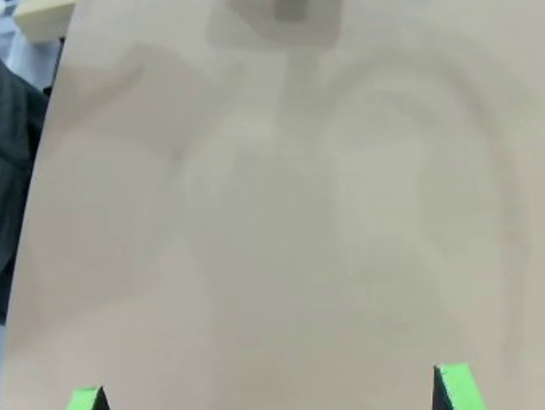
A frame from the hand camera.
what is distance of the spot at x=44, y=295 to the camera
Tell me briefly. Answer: Close to 0.515 m.
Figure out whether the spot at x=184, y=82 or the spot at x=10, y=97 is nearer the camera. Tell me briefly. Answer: Closer: the spot at x=184, y=82
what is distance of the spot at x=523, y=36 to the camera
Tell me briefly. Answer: 0.534 m or so.
